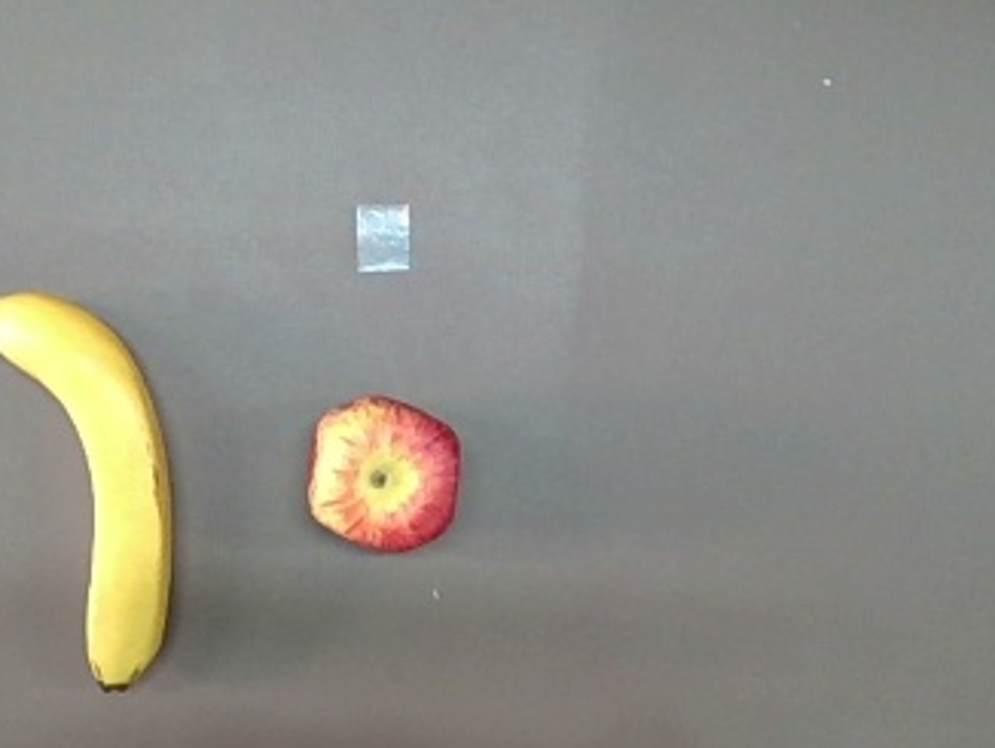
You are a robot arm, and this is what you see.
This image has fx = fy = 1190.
Input: Based on the image, is the apple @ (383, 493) more than 0.03 metres across?
Output: Yep.
Input: Vertically in the frame, which direction is the apple from the banana: down or up?
Output: down
Input: Where is the banana relative to the apple in the image, left or right?
Output: left
